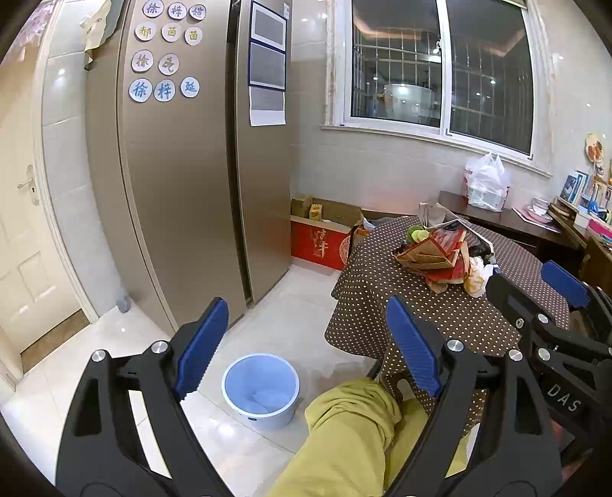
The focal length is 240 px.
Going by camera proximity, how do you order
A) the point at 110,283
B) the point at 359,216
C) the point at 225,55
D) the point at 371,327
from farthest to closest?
the point at 359,216, the point at 110,283, the point at 225,55, the point at 371,327

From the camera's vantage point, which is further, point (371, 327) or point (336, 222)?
point (336, 222)

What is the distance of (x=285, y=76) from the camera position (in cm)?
99.6

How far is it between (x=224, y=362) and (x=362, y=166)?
136.9 cm

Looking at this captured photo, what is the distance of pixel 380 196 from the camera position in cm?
147.7

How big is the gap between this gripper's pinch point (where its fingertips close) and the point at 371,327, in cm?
37.0

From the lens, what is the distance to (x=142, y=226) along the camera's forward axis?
590 mm

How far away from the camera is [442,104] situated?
1115 millimetres

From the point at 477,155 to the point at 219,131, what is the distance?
1.364 meters

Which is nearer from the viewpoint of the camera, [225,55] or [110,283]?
[225,55]

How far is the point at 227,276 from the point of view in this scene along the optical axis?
101.8 centimetres

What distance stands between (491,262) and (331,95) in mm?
1371

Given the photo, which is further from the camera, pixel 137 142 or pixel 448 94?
pixel 448 94

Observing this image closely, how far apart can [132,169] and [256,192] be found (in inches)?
23.84

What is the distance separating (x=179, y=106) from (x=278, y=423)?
1.069 metres

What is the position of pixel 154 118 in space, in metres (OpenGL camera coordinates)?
(-0.445, 0.342, -0.521)

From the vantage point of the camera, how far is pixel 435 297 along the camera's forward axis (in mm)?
352

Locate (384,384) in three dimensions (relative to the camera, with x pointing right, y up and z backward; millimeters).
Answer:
(161, -309, -401)

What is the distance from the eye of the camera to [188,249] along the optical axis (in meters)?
0.783

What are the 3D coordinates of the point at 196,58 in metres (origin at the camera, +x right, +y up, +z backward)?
(-0.365, 0.583, -0.547)

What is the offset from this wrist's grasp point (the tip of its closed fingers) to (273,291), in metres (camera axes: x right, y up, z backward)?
(-0.202, -0.299, -1.261)

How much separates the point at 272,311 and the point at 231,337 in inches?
10.70

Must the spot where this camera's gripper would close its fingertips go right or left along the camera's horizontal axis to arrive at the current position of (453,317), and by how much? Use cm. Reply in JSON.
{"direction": "right", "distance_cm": 23.0}

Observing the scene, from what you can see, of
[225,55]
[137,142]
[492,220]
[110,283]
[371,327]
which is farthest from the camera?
[110,283]

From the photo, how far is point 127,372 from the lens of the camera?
0.058m

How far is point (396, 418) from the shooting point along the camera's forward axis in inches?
13.82

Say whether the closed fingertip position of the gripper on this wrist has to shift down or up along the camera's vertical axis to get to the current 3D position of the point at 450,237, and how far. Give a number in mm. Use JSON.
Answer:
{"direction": "up", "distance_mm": 32}
